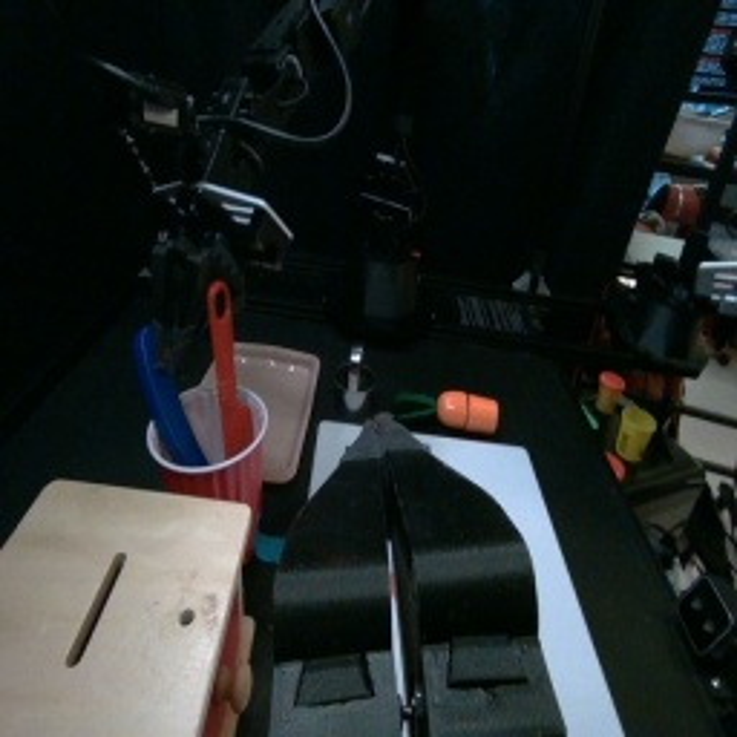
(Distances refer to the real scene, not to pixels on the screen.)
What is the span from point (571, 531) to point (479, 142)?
59.4 centimetres

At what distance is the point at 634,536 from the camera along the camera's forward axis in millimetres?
511

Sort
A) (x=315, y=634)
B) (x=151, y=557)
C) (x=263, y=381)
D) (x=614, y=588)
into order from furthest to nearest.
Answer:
(x=263, y=381) → (x=614, y=588) → (x=151, y=557) → (x=315, y=634)

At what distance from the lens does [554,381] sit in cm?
71.3

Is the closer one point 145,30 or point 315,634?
point 315,634

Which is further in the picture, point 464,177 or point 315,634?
point 464,177

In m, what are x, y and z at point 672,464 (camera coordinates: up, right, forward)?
(-0.142, 0.631, 0.933)

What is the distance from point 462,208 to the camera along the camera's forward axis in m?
0.916

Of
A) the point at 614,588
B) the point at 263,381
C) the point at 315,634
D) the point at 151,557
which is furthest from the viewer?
the point at 263,381

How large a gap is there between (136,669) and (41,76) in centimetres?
57.4

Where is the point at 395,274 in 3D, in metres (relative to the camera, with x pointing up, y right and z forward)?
(0.123, 0.043, 0.747)

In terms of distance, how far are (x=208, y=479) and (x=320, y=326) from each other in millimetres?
410

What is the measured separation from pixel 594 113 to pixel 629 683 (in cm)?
77.8

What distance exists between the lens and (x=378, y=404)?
2.029ft

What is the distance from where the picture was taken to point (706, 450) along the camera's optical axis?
5.118 feet

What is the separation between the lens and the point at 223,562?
29.5 centimetres

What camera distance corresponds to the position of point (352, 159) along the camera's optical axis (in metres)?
0.869

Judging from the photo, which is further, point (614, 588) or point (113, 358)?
point (113, 358)

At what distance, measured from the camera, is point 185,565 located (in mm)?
291

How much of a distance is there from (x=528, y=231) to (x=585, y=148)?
157 millimetres

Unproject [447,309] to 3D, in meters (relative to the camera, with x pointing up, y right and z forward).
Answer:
(0.094, 0.150, 0.870)

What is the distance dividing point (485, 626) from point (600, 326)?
0.995 meters

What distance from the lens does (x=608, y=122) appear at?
0.846 m
